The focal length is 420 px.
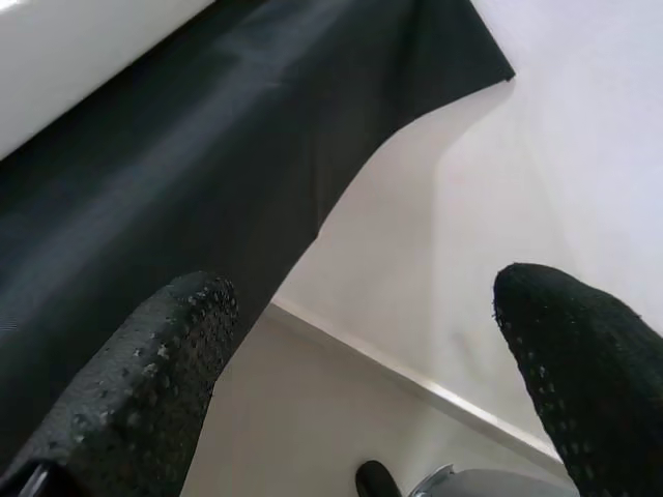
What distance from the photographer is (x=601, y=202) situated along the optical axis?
1.185 ft

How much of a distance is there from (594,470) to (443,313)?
1.789 feet

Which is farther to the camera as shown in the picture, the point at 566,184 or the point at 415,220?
the point at 415,220

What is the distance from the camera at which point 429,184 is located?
0.430 m

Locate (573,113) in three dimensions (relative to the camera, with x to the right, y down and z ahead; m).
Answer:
(0.180, -0.103, 0.319)

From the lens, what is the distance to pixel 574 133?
0.329m

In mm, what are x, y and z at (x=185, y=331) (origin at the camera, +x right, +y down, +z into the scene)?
(-26, 14, 72)

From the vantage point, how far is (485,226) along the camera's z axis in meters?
0.438

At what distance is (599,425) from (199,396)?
67 mm

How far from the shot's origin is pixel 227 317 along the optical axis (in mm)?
94

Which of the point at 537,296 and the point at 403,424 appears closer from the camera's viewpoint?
the point at 537,296

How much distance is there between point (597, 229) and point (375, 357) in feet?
1.693

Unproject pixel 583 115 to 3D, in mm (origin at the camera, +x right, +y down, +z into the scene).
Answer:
(186, -101, 317)

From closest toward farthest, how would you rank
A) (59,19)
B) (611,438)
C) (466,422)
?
(611,438) < (59,19) < (466,422)

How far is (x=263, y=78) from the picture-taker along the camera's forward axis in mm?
180

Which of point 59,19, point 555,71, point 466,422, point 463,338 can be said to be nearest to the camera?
point 59,19

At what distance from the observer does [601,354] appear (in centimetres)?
6.5

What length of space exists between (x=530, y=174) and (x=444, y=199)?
0.291 ft

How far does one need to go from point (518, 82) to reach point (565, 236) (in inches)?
6.43

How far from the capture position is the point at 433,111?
367 mm

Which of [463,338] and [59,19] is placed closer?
[59,19]

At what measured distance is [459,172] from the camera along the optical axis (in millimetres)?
404
